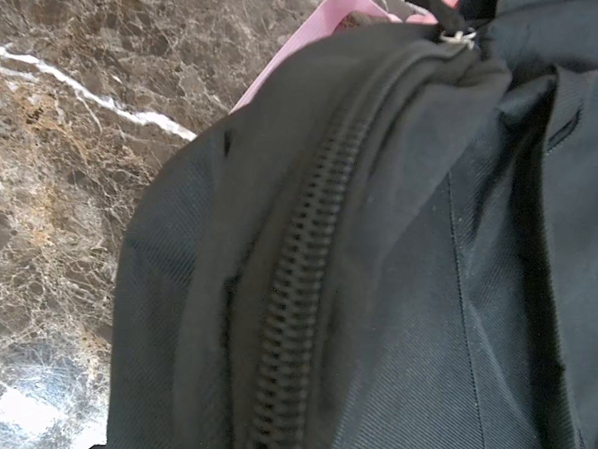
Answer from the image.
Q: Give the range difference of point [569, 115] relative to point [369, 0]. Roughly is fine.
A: -10 centimeters
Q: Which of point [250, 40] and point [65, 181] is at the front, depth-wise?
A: Point [65, 181]
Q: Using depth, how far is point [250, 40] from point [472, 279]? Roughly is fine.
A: 20 centimeters
